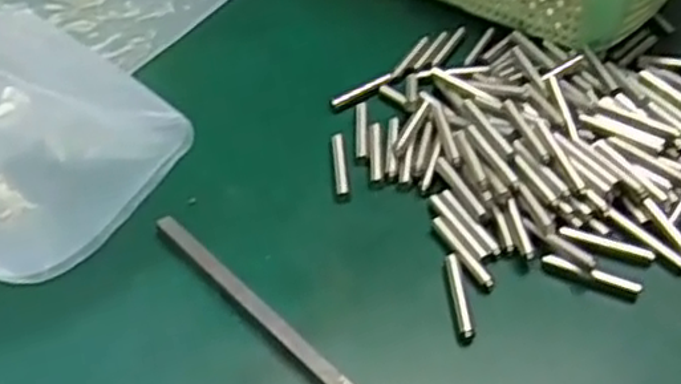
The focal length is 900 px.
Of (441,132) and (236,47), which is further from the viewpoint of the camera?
(236,47)

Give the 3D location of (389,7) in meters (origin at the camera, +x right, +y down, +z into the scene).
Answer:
(0.036, -0.134, 0.644)

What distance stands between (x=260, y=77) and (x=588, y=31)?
212 mm

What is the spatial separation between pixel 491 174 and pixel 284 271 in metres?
0.124

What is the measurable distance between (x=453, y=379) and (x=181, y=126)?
0.166 metres

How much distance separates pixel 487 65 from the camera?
1.872 feet

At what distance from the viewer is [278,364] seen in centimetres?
40.0

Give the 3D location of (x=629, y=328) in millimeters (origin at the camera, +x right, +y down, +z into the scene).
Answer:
(140, 66, 436)

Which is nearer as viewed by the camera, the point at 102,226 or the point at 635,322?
the point at 102,226

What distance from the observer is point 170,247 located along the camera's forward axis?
443mm

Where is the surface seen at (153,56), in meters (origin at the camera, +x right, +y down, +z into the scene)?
(-0.119, -0.086, 0.569)

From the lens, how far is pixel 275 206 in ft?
1.567

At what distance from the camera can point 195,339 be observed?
16.11 inches

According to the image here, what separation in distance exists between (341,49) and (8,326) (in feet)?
0.903

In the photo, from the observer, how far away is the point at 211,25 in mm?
601

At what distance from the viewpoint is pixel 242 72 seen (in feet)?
1.824

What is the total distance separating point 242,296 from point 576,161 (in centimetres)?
19.7

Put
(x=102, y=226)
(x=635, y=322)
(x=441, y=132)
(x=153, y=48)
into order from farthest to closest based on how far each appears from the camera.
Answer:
1. (x=153, y=48)
2. (x=441, y=132)
3. (x=635, y=322)
4. (x=102, y=226)

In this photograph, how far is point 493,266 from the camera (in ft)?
1.488

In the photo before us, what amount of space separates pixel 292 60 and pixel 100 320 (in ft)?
0.739

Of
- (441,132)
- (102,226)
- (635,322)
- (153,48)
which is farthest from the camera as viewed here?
(153,48)

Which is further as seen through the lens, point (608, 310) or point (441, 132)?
point (441, 132)

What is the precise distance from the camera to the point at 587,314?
43.9 centimetres
